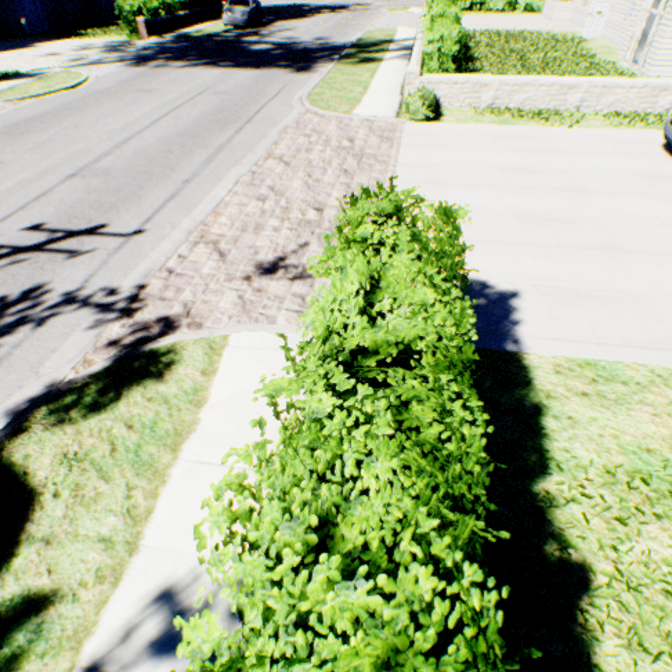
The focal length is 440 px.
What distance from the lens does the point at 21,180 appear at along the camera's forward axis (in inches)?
393

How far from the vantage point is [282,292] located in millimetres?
6315

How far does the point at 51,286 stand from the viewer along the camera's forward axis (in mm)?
6533

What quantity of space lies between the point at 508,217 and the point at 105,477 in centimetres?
759

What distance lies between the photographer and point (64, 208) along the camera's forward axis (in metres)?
8.76

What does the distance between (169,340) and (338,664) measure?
4.65 meters

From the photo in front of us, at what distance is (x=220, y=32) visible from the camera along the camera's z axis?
29540mm

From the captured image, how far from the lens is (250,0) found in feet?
104

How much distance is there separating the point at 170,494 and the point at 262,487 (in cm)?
211

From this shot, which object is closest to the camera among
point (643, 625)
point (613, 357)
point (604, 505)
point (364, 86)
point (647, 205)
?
point (643, 625)

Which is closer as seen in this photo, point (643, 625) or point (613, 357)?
point (643, 625)

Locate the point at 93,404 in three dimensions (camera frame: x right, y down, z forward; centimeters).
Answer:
(-254, 73, 457)

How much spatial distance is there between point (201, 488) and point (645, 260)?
724 centimetres

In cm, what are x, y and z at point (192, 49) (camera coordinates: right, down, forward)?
(-751, -1485, 2472)

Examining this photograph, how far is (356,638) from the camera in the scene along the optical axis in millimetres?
1407

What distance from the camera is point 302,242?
7481 millimetres

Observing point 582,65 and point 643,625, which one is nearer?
point 643,625

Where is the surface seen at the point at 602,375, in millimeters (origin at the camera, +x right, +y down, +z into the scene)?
(3020, 468, 5012)

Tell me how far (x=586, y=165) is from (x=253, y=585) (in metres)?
11.6

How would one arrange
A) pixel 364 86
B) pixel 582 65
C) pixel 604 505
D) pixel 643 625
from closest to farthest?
pixel 643 625 < pixel 604 505 < pixel 364 86 < pixel 582 65

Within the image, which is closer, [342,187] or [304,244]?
[304,244]

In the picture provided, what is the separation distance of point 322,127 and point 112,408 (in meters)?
10.7

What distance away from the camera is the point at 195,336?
5454mm
